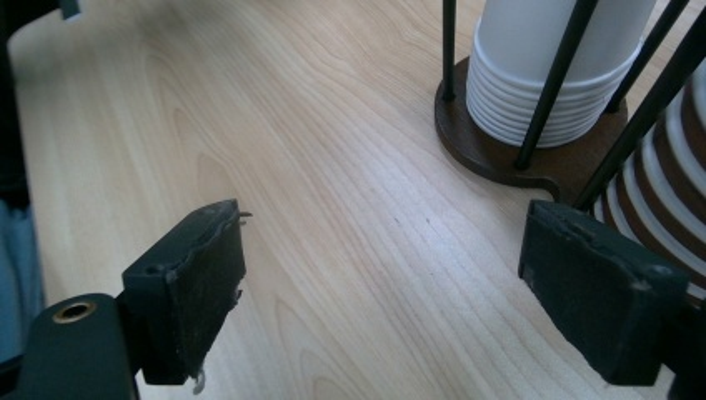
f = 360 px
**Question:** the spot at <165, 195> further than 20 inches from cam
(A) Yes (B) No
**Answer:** B

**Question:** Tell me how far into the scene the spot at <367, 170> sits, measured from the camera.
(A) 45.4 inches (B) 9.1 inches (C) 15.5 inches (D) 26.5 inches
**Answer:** B

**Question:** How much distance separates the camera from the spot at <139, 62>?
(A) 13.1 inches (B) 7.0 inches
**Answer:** A

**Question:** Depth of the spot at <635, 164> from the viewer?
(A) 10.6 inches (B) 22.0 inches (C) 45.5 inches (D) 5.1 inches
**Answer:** D

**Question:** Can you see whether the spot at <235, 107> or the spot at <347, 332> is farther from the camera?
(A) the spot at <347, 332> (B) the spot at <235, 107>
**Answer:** B

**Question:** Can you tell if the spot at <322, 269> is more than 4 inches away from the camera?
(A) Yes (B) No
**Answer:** A

